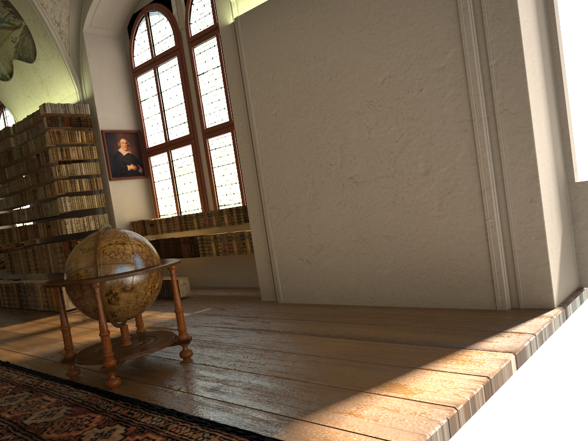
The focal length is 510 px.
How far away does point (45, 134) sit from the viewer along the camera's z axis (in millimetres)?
9505

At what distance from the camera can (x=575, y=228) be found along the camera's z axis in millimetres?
5458

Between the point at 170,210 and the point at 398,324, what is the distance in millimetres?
6402

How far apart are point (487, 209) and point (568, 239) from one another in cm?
106

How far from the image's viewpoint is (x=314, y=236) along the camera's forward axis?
6.59m

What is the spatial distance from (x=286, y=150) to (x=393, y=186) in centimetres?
166

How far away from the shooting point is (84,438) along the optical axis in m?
3.40

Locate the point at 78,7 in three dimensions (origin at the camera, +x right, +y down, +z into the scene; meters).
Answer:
(-4.12, -4.28, 9.75)

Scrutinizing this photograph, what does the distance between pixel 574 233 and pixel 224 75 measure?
19.2 feet

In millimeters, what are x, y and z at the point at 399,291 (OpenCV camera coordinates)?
(1213, 699, 5862)

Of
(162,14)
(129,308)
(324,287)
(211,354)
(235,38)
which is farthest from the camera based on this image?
(162,14)

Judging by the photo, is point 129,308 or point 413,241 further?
point 413,241

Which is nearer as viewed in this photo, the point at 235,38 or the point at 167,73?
the point at 235,38

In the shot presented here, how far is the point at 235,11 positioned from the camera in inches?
273

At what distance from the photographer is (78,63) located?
33.2 ft

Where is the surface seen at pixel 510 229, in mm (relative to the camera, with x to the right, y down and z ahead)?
(2130, -13, 5003)

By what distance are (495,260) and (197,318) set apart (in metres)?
3.92

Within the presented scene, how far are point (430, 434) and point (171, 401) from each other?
203cm

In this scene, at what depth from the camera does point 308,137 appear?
6422 mm

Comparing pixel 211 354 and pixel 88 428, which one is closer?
pixel 88 428

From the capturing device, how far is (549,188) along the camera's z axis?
16.4ft

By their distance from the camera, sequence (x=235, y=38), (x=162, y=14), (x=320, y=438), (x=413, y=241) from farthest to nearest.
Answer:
(x=162, y=14), (x=235, y=38), (x=413, y=241), (x=320, y=438)

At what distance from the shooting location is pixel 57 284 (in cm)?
440
